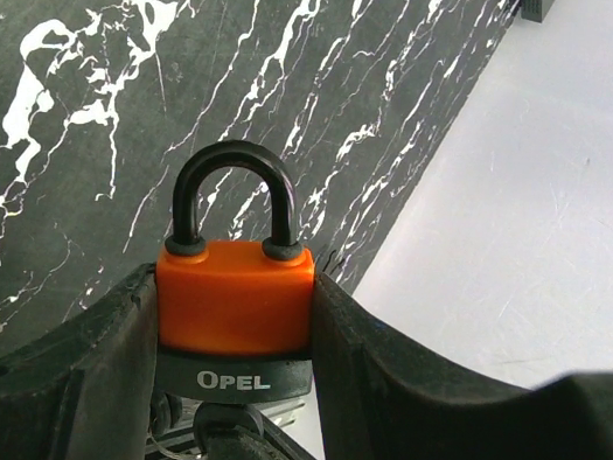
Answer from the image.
distance camera to the surface at (290, 380) - 14.1 cm.
distance camera to the surface at (517, 126) - 65.7 cm.
distance camera to the surface at (144, 333) - 11.4 cm.
distance camera to the surface at (108, 416) - 8.4 cm.
distance camera to the surface at (39, 96) - 18.3 cm.
